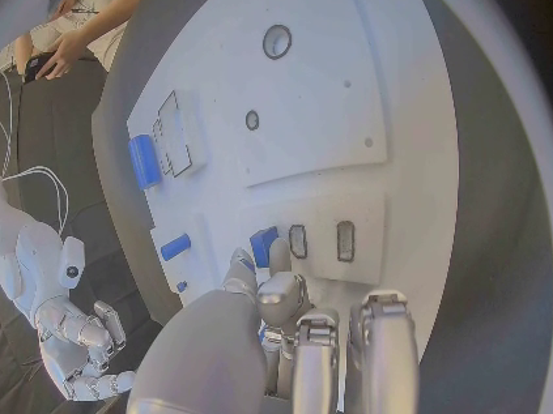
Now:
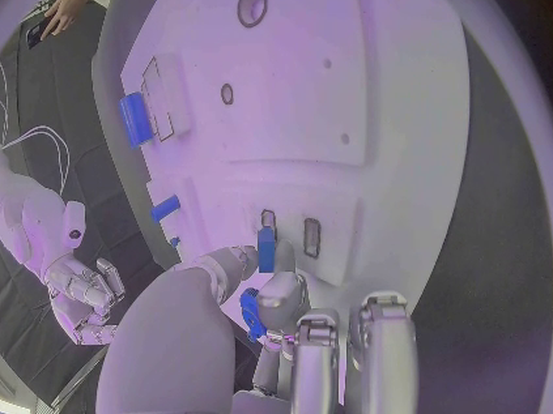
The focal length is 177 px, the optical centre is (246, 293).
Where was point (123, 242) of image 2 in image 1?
[119, 302]
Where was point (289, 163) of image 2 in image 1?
[316, 176]
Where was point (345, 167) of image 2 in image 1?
[369, 169]
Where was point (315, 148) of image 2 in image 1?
[343, 155]
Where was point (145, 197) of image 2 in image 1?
[148, 247]
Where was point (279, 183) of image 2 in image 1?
[307, 197]
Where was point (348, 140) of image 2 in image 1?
[371, 143]
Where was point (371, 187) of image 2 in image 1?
[393, 181]
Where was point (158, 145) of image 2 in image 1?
[167, 186]
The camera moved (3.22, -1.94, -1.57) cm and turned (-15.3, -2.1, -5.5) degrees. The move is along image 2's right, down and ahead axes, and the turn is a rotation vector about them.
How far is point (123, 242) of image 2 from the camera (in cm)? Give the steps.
In image 1: (119, 302)
Lens distortion: too large to triangulate
Estimated depth ≈ 96.1 cm
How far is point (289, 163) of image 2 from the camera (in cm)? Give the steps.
In image 1: (316, 176)
Lens distortion: too large to triangulate
Estimated depth ≈ 10.2 cm
